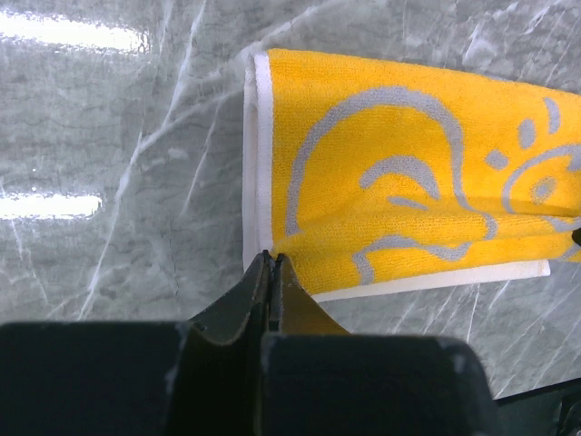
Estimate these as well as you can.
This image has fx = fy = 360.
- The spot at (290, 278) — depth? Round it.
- Roughly 0.11 metres
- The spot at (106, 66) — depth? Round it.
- Roughly 0.15 metres
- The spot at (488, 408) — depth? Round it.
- Roughly 0.03 metres
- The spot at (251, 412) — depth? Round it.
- Roughly 0.07 metres
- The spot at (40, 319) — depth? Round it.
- Roughly 0.17 metres
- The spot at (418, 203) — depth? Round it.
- Roughly 0.20 metres
